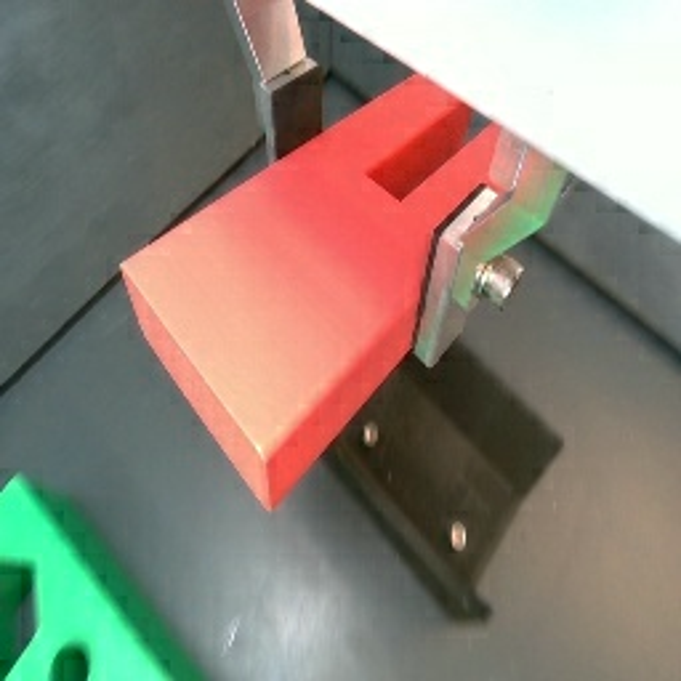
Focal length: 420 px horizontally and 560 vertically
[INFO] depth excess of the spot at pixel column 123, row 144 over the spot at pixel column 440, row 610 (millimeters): 79
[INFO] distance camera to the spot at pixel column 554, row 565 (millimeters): 270
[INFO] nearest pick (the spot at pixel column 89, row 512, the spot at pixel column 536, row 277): spot at pixel column 89, row 512
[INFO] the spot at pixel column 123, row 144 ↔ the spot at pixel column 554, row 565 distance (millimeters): 401
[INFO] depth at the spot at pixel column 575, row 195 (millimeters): 329
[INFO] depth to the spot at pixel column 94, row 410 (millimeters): 322
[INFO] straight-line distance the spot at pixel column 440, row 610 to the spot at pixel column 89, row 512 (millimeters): 248
